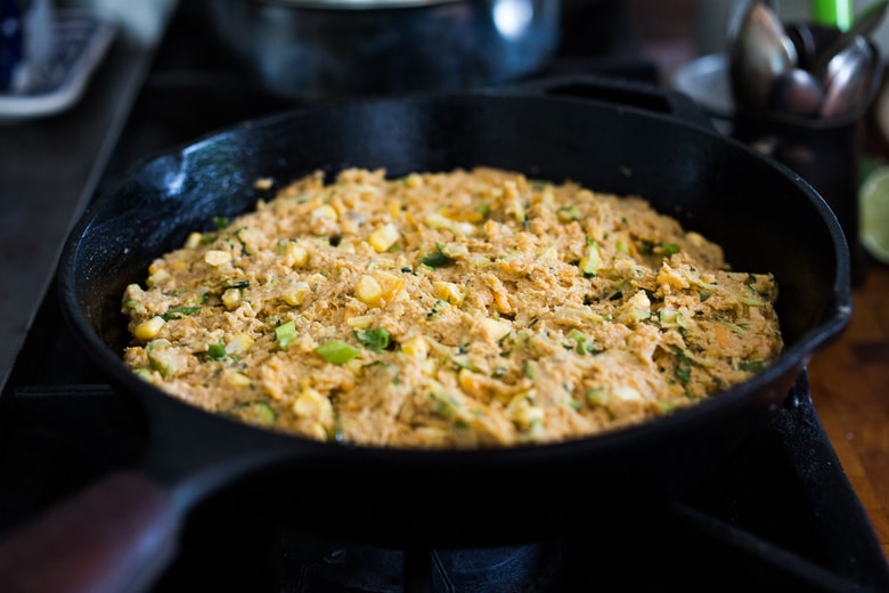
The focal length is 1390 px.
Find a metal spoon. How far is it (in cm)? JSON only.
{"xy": [848, 79], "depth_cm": 81.7}
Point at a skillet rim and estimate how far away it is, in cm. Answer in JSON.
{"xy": [564, 447], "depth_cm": 50.8}
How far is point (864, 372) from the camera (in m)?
0.804
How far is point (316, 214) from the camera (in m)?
0.707
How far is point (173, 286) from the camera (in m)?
0.673
